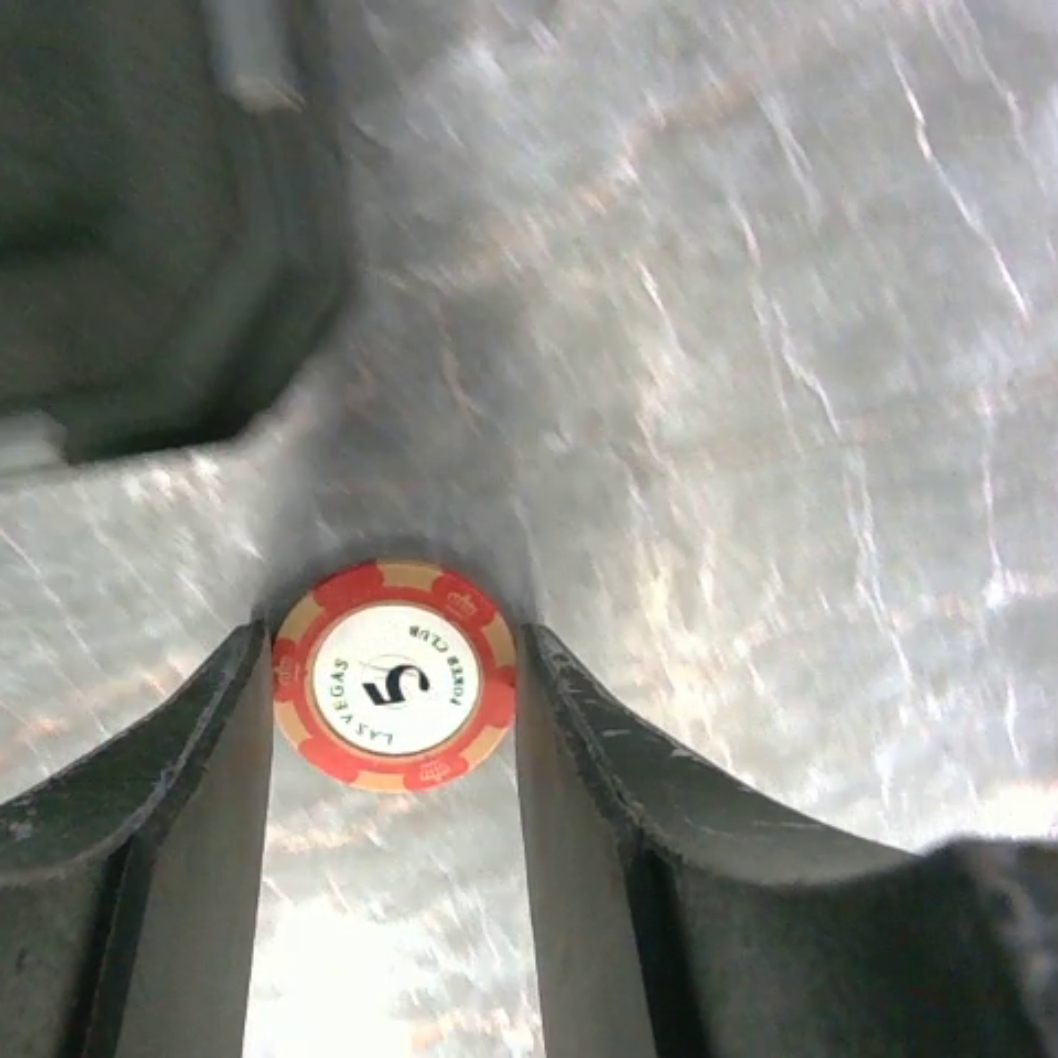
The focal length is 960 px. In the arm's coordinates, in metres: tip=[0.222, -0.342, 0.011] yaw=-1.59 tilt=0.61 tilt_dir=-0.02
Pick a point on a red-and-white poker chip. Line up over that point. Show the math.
Red-and-white poker chip: at (395, 699)
Going straight down, the gripper lands at: (397, 651)
Offset right in the image ≈ -0.001 m
Offset up in the image ≈ -0.006 m
Image right, in the arm's axes = (cos(yaw), sin(yaw)) = (cos(-1.59), sin(-1.59)) = (-0.019, -1.000)
Image up, in the arm's axes = (-sin(yaw), cos(yaw)) = (1.000, -0.019)
Move = offset right × image right + offset up × image up = -0.001 × (-0.019, -1.000) + (-0.006) × (1.000, -0.019) = (-0.006, 0.001) m
New position = tip + move = (0.222, -0.342) + (-0.006, 0.001) = (0.216, -0.341) m
Distance to move = √((-0.006)² + 0.001²) = 0.006 m
Lined up before moving (within 0.02 m)? 0.006 < 0.02, so yes
